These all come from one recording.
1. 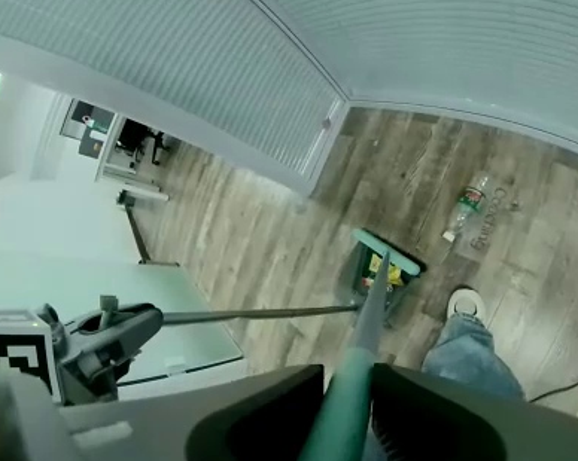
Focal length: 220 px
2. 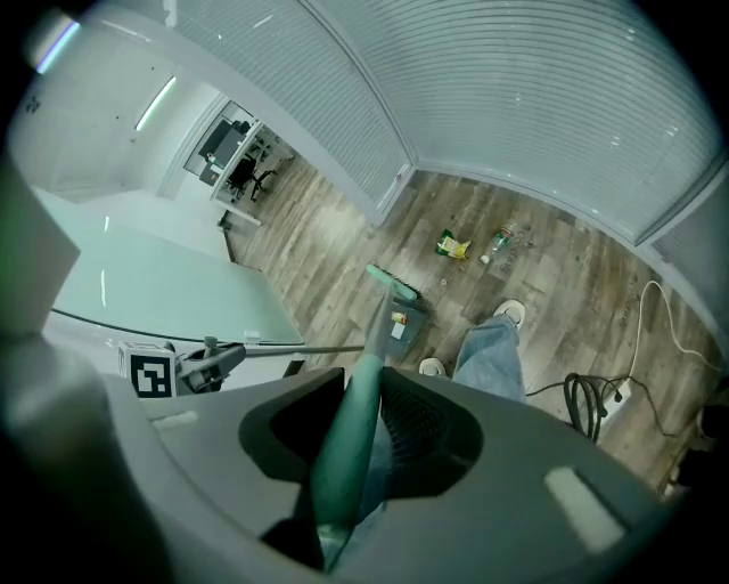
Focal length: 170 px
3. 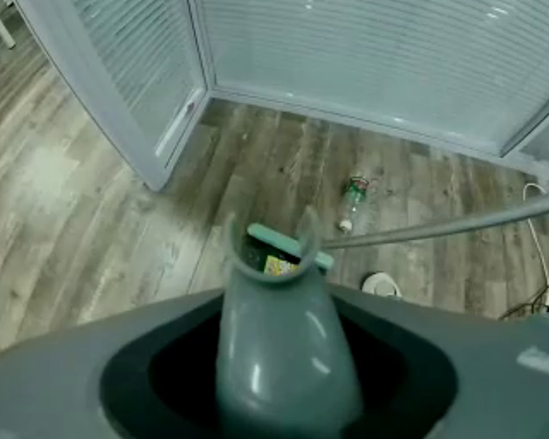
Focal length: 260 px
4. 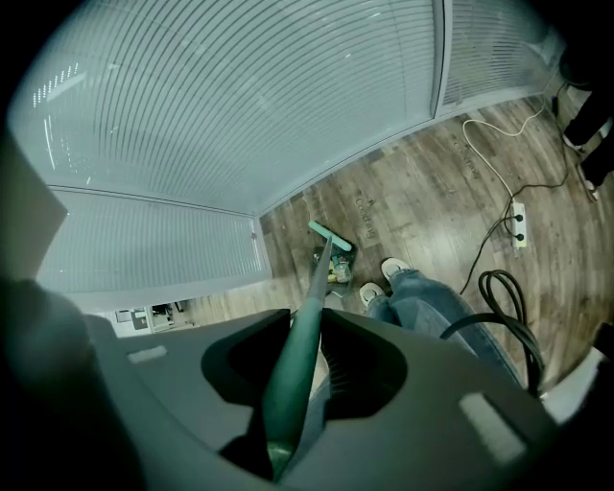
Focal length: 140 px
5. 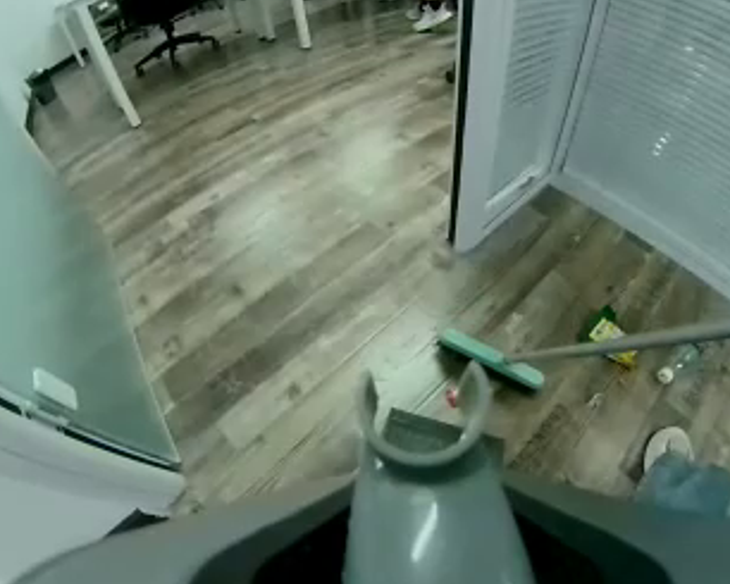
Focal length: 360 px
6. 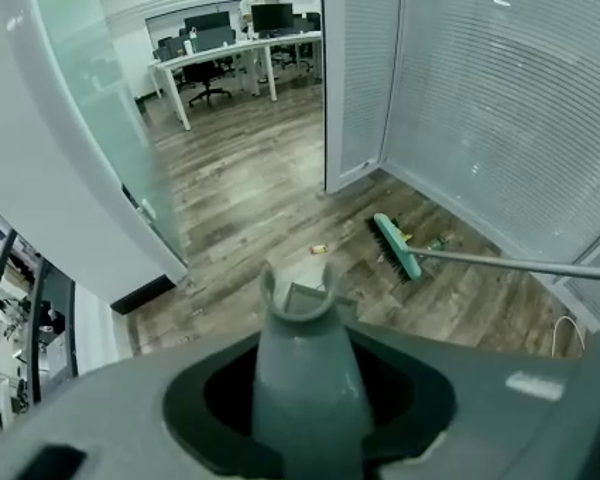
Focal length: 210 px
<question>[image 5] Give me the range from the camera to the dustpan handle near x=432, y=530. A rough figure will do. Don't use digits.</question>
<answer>seven centimetres</answer>
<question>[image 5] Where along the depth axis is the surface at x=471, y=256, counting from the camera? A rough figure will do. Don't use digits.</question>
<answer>ninety-five centimetres</answer>
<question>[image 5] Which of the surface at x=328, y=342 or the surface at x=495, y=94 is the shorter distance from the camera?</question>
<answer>the surface at x=495, y=94</answer>
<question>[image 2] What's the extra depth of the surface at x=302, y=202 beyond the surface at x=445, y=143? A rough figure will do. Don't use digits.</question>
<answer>ninety-three centimetres</answer>
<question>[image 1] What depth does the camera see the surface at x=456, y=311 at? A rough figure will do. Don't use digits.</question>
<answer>forty-six centimetres</answer>
